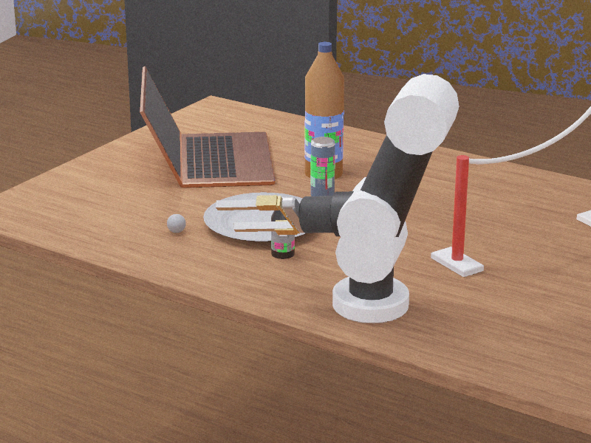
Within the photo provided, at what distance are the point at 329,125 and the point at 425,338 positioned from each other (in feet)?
2.52

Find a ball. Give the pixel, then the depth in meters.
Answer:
(176,223), 2.856 meters

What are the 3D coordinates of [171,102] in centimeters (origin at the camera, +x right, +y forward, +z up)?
(-44.3, 491.5, 42.7)

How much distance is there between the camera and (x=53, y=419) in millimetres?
3668

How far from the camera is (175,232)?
2874 mm

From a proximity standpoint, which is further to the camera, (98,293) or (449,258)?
(98,293)

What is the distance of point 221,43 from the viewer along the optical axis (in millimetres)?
4696

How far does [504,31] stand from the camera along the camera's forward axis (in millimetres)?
6030

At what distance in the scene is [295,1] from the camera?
14.665 ft

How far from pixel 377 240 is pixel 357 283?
0.11m

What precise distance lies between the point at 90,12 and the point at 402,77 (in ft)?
5.24

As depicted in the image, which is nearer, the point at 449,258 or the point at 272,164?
the point at 449,258

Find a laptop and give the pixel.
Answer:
(205, 150)

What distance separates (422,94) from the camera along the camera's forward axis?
2330 millimetres

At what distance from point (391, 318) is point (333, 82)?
2.379ft

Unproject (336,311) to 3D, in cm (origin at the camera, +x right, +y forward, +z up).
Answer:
(7.6, 255.3, -16.8)

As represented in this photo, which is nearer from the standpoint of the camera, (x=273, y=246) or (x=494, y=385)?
(x=494, y=385)

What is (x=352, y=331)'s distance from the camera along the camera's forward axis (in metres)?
2.50

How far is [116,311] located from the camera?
4.22 m
